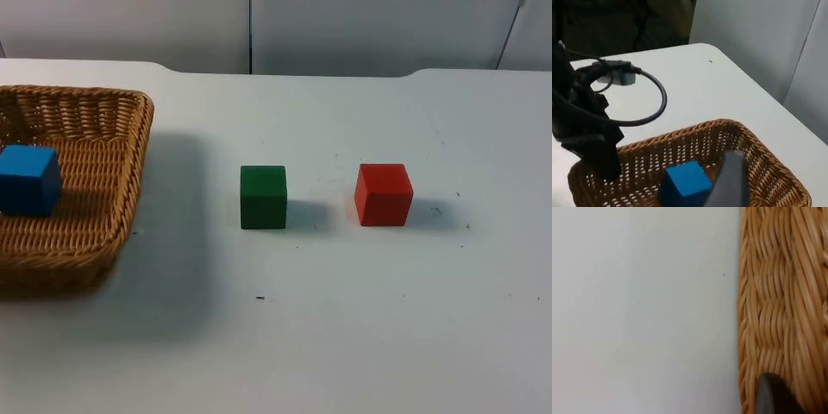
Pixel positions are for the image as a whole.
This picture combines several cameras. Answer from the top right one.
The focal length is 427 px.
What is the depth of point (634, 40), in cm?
253.8
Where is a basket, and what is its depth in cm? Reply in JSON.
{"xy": [767, 167], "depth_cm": 64.3}
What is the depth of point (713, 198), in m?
0.092
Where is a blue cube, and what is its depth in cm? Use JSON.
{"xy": [686, 189], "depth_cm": 56.4}
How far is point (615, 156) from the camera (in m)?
0.527
